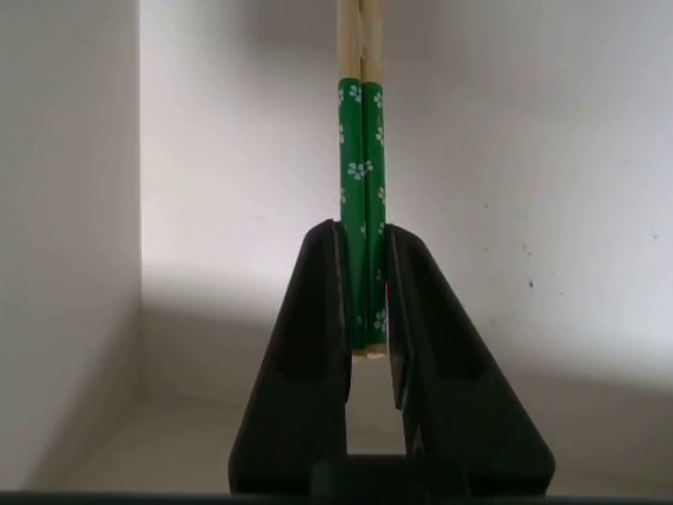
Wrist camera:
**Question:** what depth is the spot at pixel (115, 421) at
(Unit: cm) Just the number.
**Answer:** 24.6

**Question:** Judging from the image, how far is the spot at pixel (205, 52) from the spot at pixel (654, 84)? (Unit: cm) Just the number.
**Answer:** 19.6

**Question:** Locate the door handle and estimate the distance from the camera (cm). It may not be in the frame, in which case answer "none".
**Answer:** none

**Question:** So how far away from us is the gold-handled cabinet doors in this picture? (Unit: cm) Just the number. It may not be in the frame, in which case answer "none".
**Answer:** none

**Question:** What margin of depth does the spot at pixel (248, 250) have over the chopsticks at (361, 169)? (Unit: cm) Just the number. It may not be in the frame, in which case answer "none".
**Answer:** 11.7

